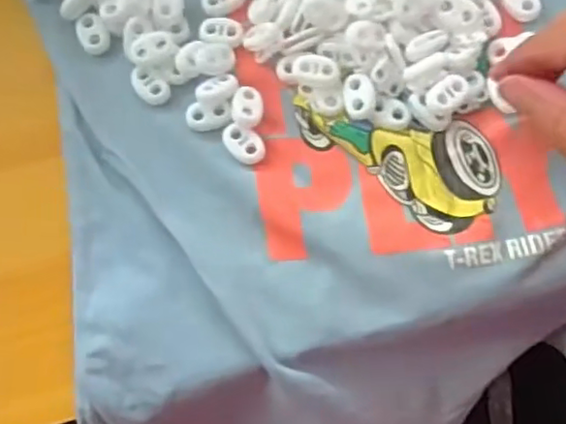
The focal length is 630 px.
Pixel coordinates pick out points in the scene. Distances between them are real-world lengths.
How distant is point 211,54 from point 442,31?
0.112m

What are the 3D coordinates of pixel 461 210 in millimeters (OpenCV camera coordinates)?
(82, -1, 290)

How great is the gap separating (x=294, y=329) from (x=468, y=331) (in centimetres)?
8.4

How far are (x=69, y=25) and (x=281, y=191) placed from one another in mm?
139

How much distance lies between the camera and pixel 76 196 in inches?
11.49

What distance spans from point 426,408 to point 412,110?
146mm

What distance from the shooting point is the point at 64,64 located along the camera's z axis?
307 millimetres

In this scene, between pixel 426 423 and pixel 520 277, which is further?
pixel 426 423

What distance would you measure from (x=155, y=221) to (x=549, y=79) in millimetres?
181

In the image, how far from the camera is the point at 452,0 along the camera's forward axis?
0.293 meters

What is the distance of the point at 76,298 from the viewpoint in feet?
0.939

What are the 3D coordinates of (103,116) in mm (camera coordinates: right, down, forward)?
(-88, -47, 303)

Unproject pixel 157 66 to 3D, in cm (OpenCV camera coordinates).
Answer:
(-6.2, -7.2, 30.5)

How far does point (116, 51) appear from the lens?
311mm

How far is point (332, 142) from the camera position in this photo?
29.9cm

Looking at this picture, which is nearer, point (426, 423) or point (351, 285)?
point (351, 285)

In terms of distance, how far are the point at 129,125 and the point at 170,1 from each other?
0.065 meters

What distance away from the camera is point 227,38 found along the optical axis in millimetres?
306

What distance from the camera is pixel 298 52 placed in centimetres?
30.2

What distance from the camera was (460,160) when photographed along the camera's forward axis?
296 mm
